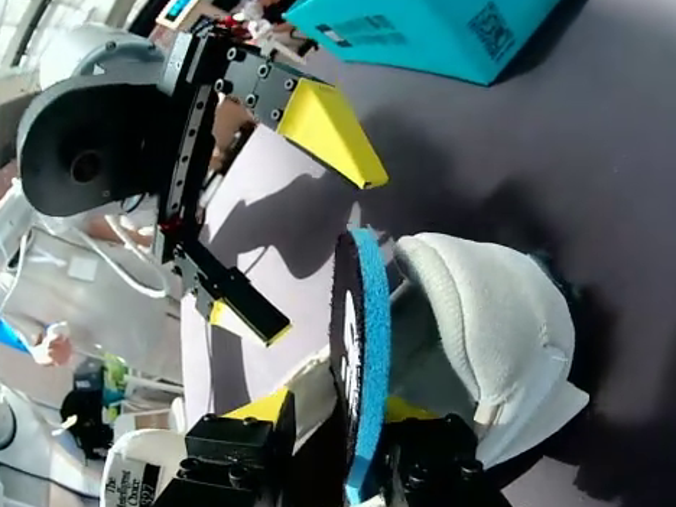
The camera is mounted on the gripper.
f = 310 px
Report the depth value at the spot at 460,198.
21.1cm
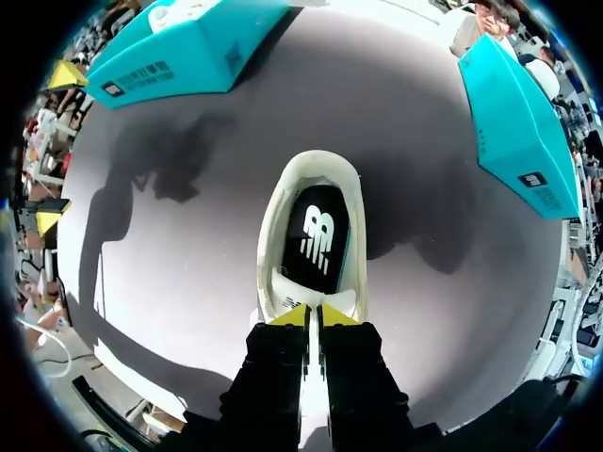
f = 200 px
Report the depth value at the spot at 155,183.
20.9cm
